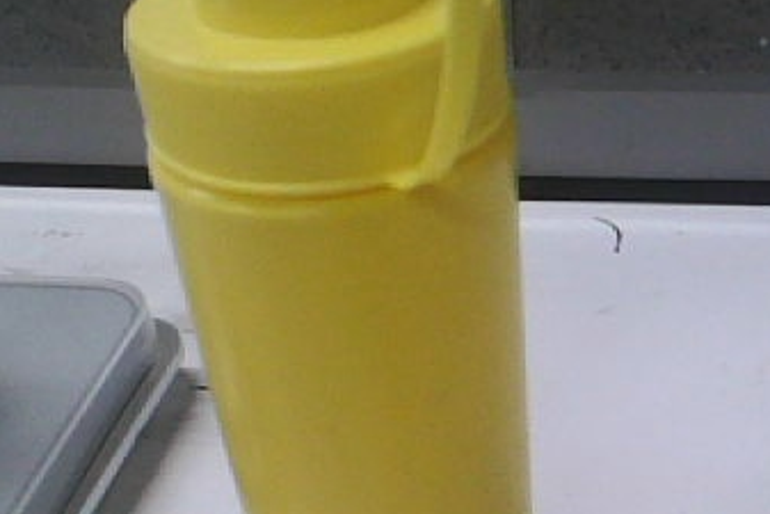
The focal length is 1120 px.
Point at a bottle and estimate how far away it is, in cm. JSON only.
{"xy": [321, 58], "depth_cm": 15.6}
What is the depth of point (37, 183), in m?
0.505
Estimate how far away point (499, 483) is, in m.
0.208
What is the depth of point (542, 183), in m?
0.465
